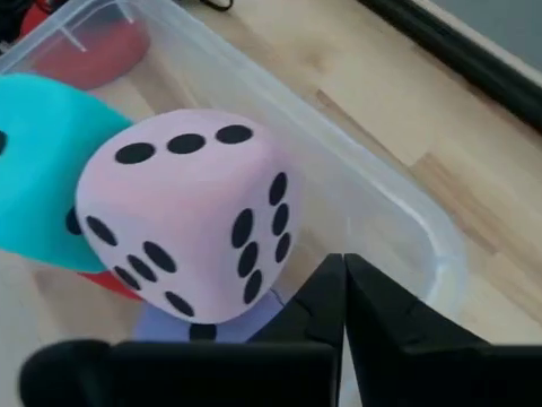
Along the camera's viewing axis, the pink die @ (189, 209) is 139 millimeters out.
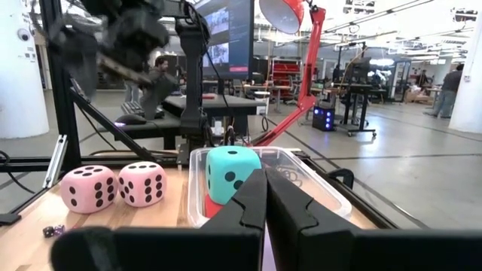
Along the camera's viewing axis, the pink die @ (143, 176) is 519 millimeters out.
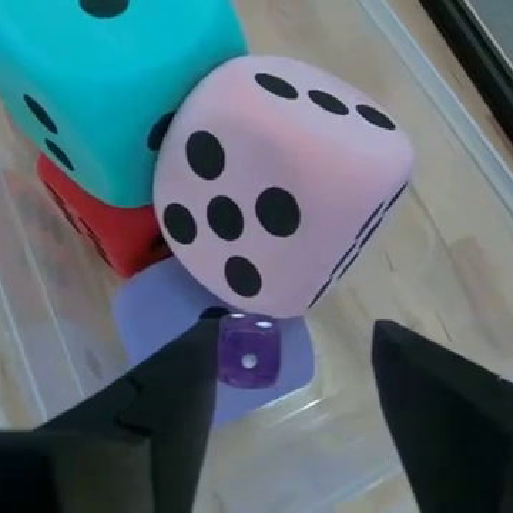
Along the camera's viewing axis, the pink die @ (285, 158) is 148 millimeters out.
